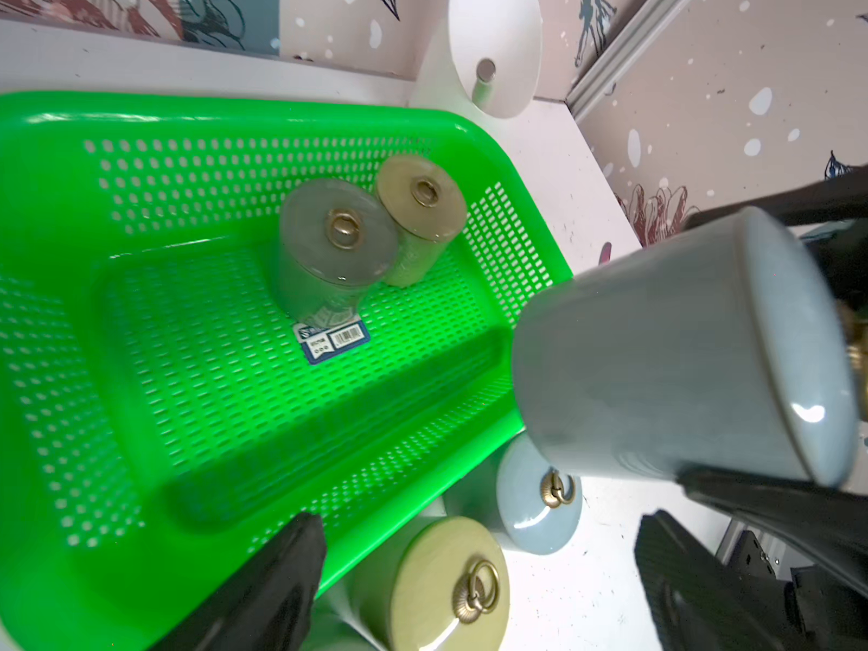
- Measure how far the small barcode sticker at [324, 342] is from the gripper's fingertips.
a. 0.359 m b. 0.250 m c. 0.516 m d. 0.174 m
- b.
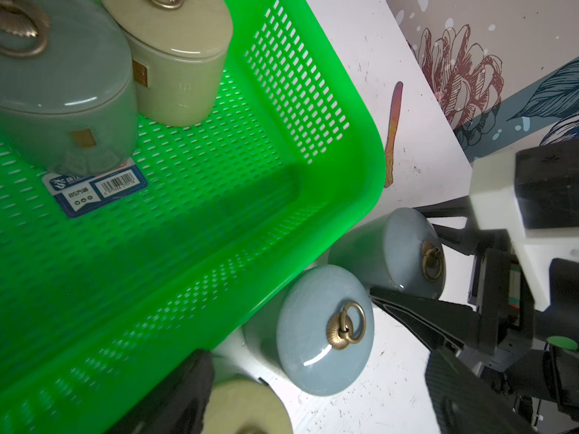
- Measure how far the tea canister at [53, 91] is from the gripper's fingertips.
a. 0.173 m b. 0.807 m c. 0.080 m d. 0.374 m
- a.
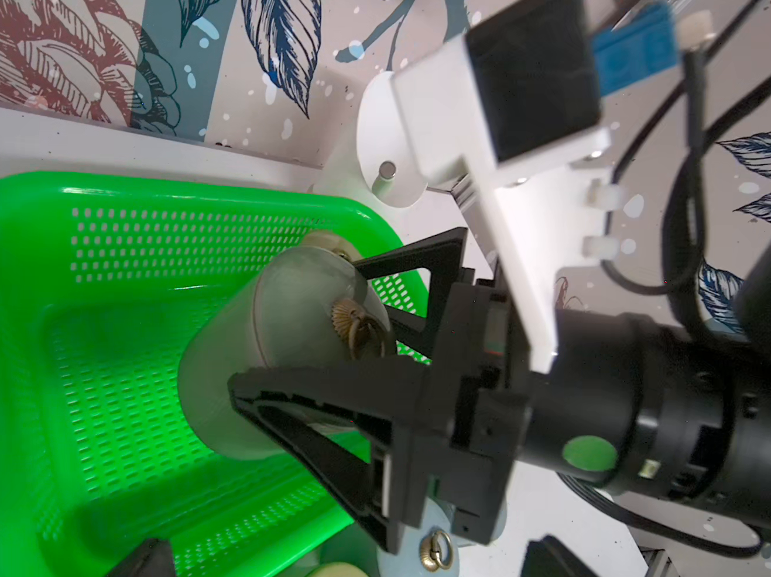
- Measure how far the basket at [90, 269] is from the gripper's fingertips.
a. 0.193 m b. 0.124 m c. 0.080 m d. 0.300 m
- d.
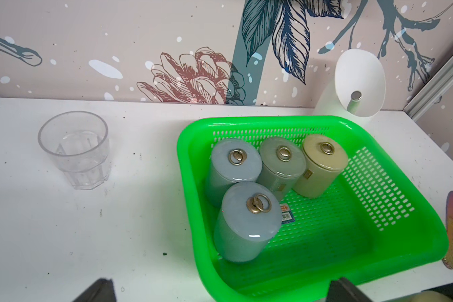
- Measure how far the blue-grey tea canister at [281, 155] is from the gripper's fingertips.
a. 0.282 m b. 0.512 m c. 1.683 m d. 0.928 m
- a.
